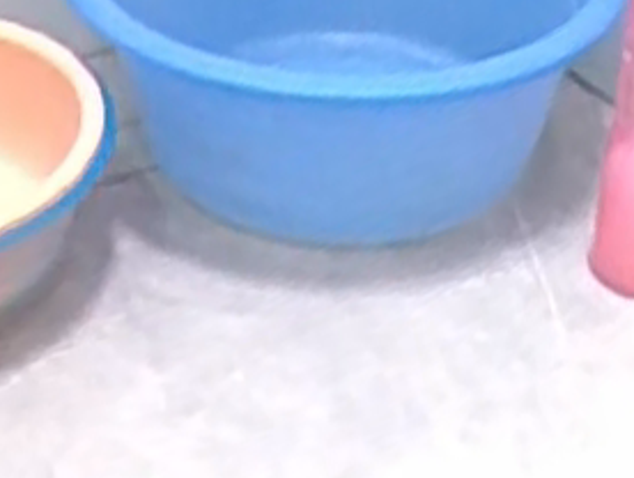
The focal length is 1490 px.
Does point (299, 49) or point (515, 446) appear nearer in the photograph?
point (515, 446)

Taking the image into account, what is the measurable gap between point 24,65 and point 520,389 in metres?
0.414

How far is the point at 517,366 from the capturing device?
929mm

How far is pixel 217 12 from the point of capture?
3.927 ft

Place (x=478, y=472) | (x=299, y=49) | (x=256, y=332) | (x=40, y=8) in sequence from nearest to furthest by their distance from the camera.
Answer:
(x=478, y=472)
(x=256, y=332)
(x=299, y=49)
(x=40, y=8)

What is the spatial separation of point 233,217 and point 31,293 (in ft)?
0.474

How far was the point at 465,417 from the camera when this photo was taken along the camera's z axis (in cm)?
89.0

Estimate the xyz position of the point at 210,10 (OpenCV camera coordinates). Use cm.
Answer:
(-8.6, -18.3, 119.0)

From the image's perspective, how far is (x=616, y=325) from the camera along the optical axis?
966 millimetres

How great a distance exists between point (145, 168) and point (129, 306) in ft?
0.480

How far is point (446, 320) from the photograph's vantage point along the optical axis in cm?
96.2

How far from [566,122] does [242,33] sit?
0.906ft

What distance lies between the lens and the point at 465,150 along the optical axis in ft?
3.128

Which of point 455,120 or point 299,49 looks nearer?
point 455,120

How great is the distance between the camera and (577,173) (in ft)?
3.679

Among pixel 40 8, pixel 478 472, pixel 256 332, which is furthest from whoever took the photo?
pixel 40 8

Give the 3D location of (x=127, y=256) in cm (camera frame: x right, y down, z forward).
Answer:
(-12.9, 1.2, 101.3)

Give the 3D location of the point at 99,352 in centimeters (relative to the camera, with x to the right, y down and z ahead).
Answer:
(-13.7, 7.1, 93.9)

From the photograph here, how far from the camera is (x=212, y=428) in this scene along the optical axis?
89.6cm

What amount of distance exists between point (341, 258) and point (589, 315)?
0.170 metres

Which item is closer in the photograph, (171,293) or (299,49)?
(171,293)

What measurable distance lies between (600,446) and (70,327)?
1.113 ft

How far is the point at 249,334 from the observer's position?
951 millimetres
